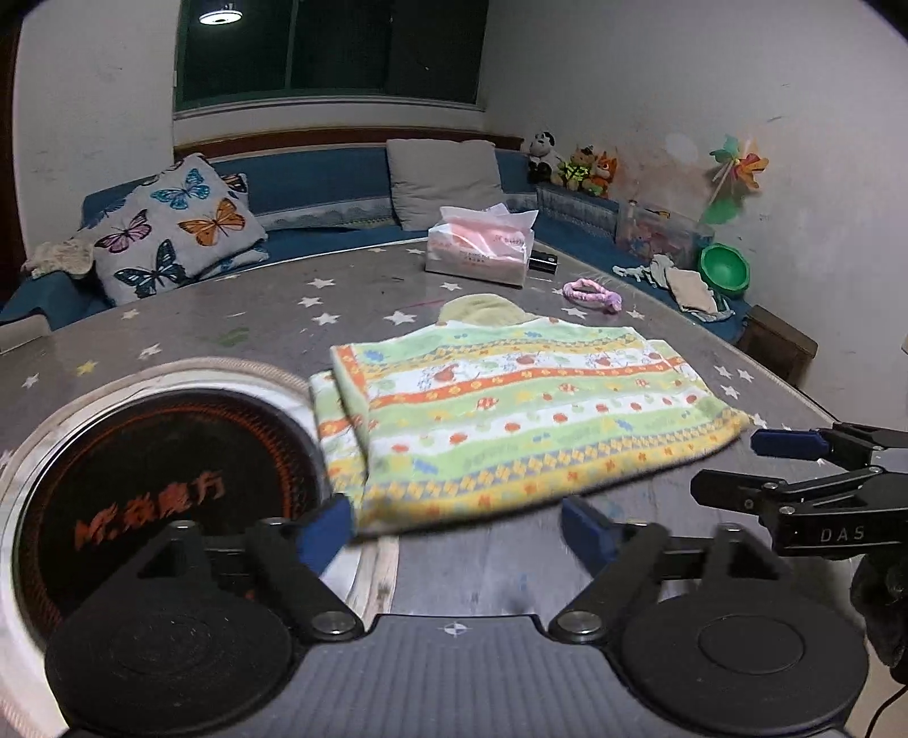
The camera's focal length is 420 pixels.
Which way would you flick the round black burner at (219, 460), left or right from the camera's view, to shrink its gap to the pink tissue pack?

right

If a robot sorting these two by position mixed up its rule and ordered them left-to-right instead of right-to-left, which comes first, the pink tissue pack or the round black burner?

the round black burner

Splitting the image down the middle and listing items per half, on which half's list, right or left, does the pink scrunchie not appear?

left

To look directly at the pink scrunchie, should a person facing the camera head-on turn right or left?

left

